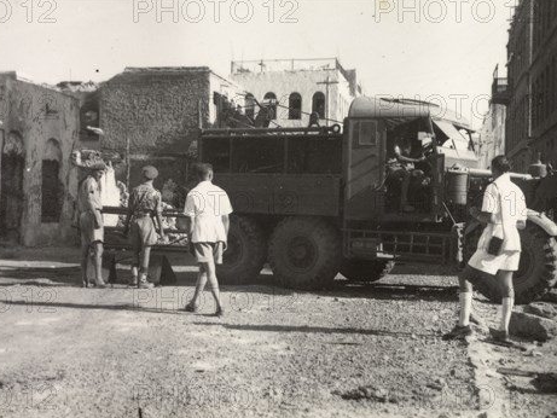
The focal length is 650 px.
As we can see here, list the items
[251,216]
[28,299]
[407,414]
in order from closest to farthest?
[407,414]
[28,299]
[251,216]

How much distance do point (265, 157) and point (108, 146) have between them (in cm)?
2284

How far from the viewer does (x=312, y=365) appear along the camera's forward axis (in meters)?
5.41

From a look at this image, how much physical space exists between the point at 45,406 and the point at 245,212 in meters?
6.48

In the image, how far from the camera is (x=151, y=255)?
10355 mm

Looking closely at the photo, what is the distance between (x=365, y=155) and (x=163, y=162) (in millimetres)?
23163

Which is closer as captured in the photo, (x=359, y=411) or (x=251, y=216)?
(x=359, y=411)

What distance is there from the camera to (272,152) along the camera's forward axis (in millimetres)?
11035

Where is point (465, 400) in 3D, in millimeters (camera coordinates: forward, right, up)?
(4600, 1303, -1335)

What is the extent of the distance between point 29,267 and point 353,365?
896 centimetres

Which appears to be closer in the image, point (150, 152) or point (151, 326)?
point (151, 326)

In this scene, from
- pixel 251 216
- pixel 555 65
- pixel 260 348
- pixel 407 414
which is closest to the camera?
pixel 407 414

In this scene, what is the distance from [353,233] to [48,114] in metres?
11.1

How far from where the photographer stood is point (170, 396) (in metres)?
4.53

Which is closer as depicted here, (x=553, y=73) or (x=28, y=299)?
(x=28, y=299)

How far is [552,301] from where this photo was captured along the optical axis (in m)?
9.28

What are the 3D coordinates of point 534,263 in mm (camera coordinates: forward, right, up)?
(8625, 3330, -715)

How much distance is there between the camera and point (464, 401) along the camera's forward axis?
4576 millimetres

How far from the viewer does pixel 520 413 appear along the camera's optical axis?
449cm

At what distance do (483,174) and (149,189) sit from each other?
16.3 feet

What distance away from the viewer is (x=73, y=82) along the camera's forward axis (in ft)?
119

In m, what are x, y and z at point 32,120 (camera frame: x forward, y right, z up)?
(16.86, -6.48, 2.34)

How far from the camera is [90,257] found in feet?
31.9
